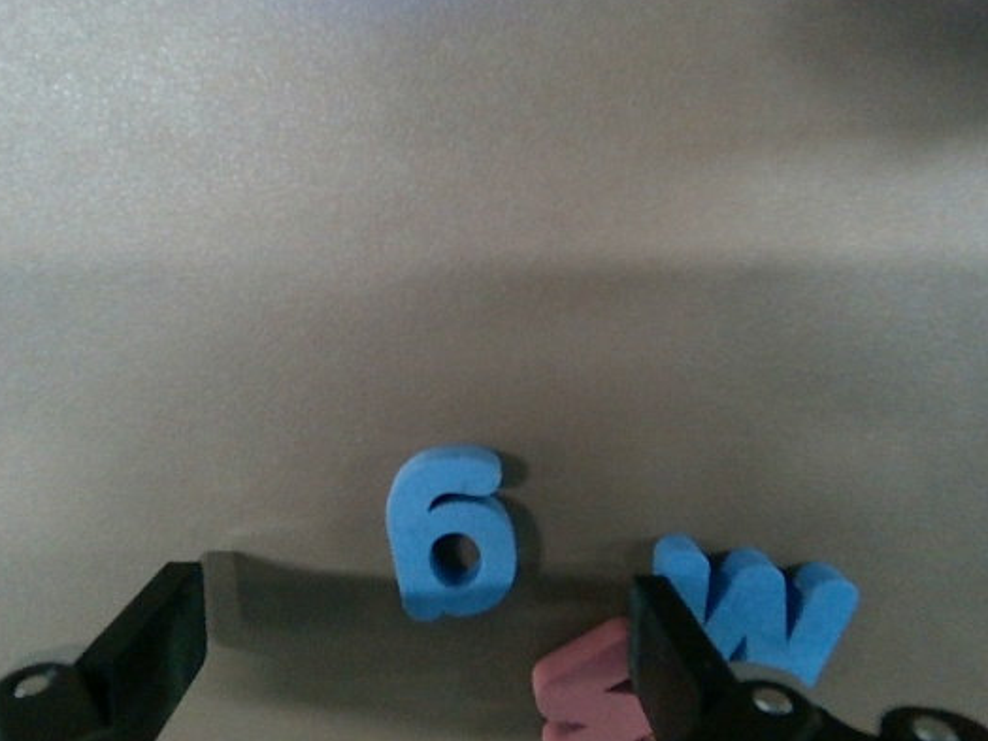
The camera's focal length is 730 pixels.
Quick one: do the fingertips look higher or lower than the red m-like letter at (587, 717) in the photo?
higher

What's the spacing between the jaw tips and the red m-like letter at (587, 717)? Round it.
4 cm

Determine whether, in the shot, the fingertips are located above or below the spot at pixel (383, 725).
above

